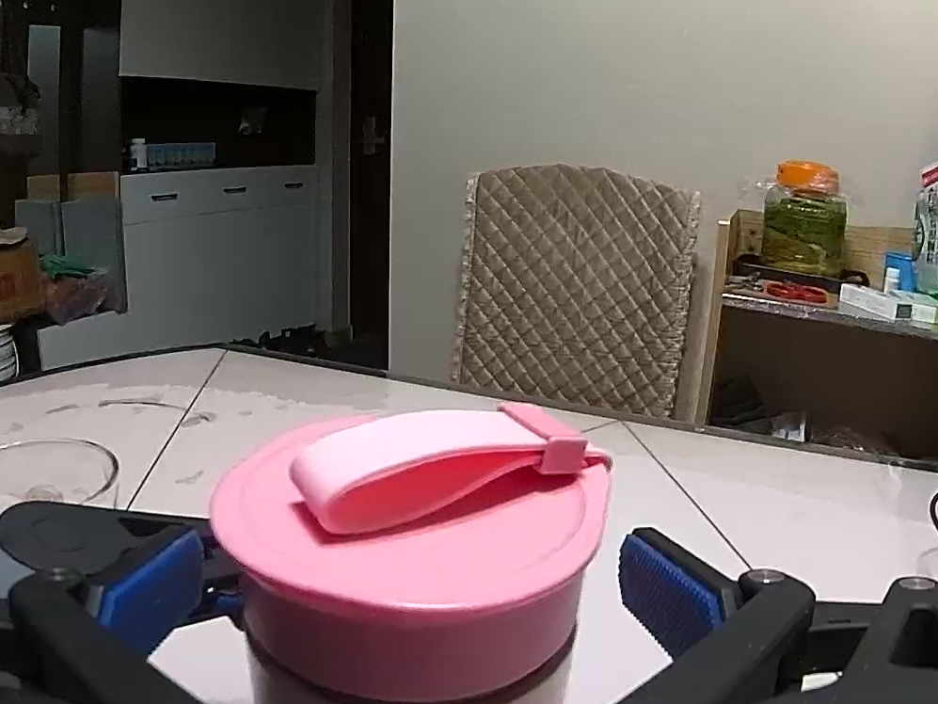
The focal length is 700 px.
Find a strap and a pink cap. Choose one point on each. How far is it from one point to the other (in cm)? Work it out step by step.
Strap: at (436, 474), depth: about 14.1 cm
Pink cap: at (406, 566), depth: about 12.8 cm
Gap across the image: about 1.6 cm
Depth gap = 14.1 - 12.8 = 1.3 cm
Straight-line distance = sqrt(gap across the image^2 + depth gap^2) = sqrt(1.6^2 + 1.3^2) = 2.1 cm
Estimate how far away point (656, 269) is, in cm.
112.1
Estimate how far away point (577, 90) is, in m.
1.24
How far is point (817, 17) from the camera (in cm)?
97.7
